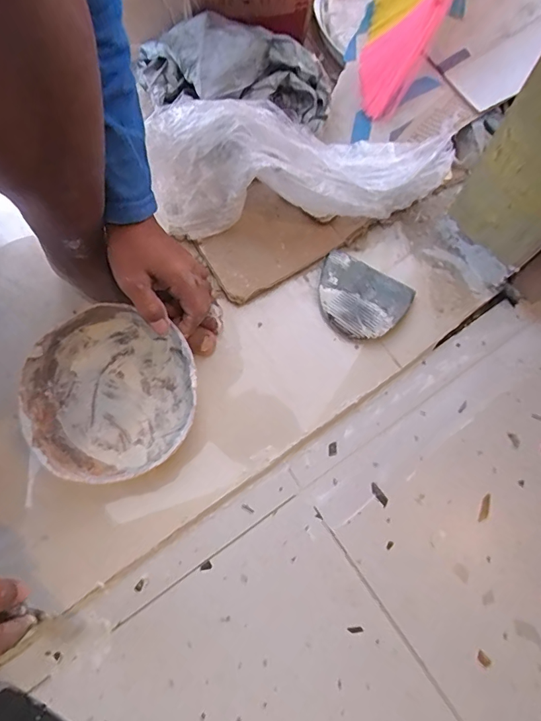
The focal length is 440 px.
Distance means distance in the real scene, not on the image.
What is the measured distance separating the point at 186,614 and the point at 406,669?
0.224 m

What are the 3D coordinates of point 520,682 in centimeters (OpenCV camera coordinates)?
(24.2, 31.2, 42.8)

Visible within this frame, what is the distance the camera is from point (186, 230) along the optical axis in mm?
531

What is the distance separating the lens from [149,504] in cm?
47.0

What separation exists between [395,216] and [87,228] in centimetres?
35.8

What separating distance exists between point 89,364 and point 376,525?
0.353 m

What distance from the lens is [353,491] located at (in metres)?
0.476

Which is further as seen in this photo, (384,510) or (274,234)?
(274,234)

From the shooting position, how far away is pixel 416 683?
0.430 metres

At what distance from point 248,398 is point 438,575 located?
10.51 inches

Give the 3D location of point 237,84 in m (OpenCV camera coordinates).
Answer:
(-0.038, -0.318, 0.510)

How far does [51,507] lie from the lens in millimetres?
480

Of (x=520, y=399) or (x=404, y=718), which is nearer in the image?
(x=404, y=718)

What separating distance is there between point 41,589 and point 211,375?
0.277 metres

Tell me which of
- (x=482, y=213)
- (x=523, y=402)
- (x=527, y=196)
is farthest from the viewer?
(x=523, y=402)

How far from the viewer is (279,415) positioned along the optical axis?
1.594 feet

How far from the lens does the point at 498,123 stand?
49.7cm

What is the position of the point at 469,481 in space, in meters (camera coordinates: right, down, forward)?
(0.211, 0.128, 0.468)

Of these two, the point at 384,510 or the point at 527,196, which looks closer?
the point at 527,196

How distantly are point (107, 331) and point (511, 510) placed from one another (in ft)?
1.532

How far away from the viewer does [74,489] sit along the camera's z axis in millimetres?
485

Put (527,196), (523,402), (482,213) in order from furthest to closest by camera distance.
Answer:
(523,402) → (482,213) → (527,196)

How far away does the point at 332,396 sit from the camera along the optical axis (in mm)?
486
